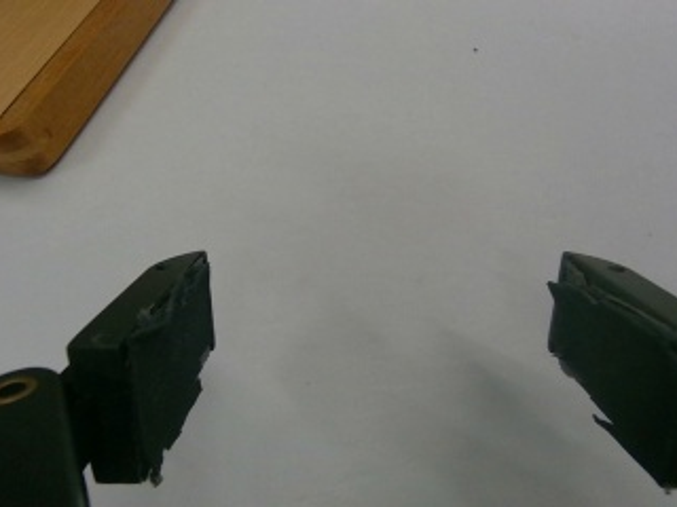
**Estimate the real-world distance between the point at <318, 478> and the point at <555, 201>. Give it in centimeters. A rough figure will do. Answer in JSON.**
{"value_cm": 11}

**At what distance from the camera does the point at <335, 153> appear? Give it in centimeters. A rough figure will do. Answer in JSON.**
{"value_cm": 17}

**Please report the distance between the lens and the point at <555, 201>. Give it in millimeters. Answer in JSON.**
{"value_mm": 151}

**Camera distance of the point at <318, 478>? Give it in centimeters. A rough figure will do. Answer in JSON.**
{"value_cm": 11}

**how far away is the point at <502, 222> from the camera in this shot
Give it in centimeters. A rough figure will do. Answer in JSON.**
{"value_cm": 15}

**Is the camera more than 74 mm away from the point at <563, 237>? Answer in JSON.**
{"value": true}

